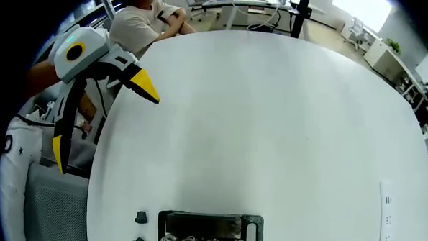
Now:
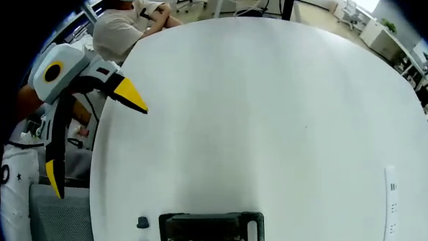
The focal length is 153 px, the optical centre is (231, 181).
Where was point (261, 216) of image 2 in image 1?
[261, 219]
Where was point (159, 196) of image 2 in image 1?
[160, 192]
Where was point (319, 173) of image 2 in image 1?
[318, 181]
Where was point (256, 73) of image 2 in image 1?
[264, 82]
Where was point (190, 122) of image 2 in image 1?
[198, 123]
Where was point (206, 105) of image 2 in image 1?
[214, 108]
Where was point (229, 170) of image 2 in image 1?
[232, 172]
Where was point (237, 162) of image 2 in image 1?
[240, 165]
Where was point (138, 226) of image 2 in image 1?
[136, 220]
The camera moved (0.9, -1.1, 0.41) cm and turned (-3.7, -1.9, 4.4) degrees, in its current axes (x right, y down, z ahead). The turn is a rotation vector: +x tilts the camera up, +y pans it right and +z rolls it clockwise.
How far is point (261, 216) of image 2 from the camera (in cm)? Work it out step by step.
In image 1: (261, 219)
Lens distortion: small
Without the rotation = (261, 219) rotated by (3.7, 1.9, -4.4) degrees = (268, 206)
Parallax in y = 206 - 216 = -10 px
Pixels from centre = 206 - 181 = 25 px
Depth = (focal length × move down - pixels from centre × move ahead) / parallax = (153 × (-1.1) - 25 × 0.41) / (-10) = (-168.3 - 10.25) / (-10) = -178.55 / (-10) = 17.9 cm
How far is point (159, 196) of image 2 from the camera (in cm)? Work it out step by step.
In image 1: (160, 192)
Lens distortion: too large to triangulate
Estimated depth ≈ 19.6 cm
